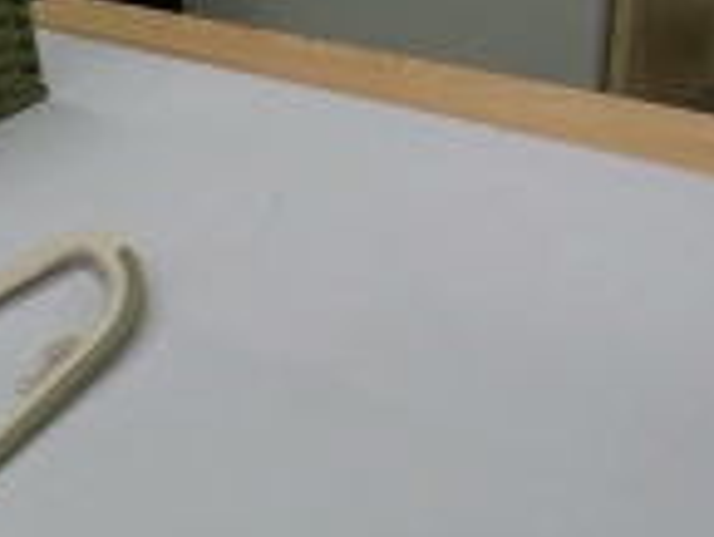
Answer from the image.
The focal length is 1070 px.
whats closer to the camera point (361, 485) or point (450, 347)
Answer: Point (361, 485)
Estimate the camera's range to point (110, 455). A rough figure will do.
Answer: 309 mm
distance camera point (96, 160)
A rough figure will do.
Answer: 476 mm
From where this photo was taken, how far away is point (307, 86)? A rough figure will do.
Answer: 570 mm
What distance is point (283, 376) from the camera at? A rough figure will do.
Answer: 339 mm
